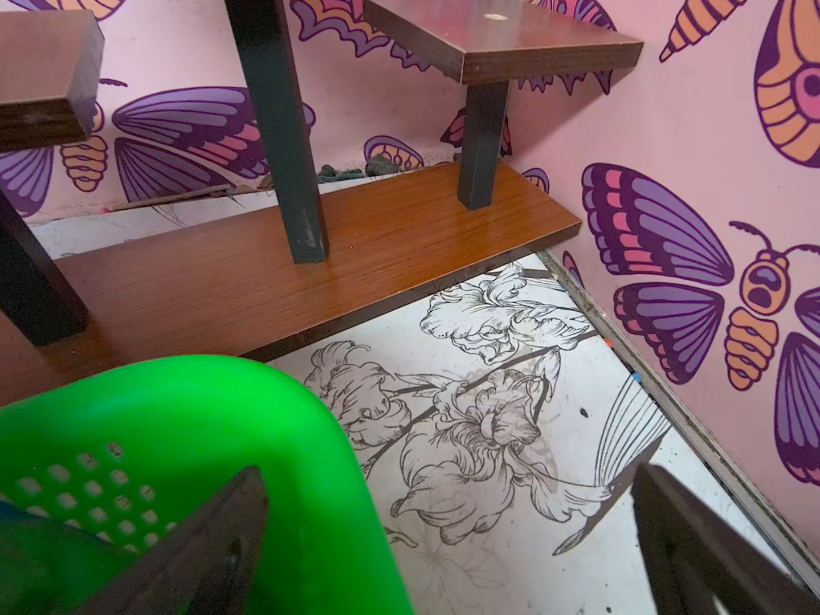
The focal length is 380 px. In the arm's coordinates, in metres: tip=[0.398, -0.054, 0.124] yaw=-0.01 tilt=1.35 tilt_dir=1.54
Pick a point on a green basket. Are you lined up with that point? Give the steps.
Green basket: pixel (115, 452)
Where the gripper would land if it went straight down: (433, 614)
Error right in the image: about -0.114 m
Error up in the image: about 0.023 m
Image right, in the arm's axes = (cos(yaw), sin(yaw)) = (cos(-0.01), sin(-0.01)) = (1.000, -0.010)
Image up, in the arm's axes = (-sin(yaw), cos(yaw)) = (0.010, 1.000)
Move = error right * image right + error up * image up = -0.114 * (1.000, -0.010) + 0.023 * (0.010, 1.000) = (-0.114, 0.024) m
Target = tip + move = (0.398, -0.054) + (-0.114, 0.024) = (0.284, -0.030) m
Distance to move = sqrt((-0.114)^2 + 0.024^2) = 0.116 m
Lined up (within 0.02 m)? 0.116 >= 0.02, so no
